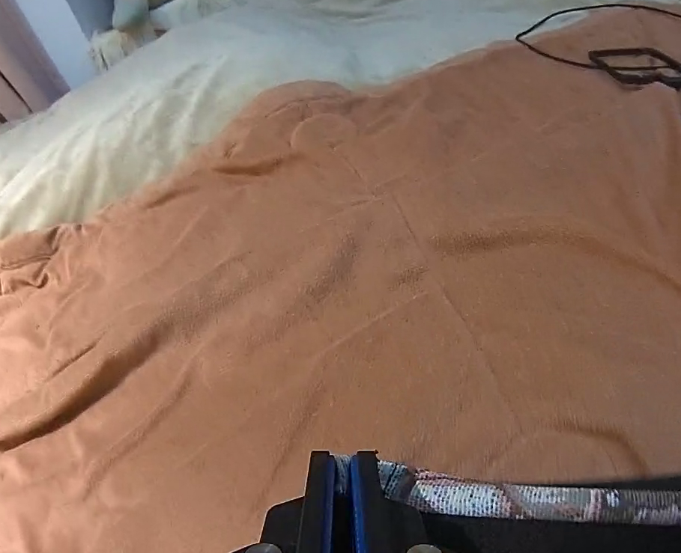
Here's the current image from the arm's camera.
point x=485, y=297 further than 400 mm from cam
no

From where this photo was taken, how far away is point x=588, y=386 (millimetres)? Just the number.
155

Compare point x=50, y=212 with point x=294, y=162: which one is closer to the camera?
point x=294, y=162

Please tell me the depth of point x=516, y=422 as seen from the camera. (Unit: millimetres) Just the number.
156

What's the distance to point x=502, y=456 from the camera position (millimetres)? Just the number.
150

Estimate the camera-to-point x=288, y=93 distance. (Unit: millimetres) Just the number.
394

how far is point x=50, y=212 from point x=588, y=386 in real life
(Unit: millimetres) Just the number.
508

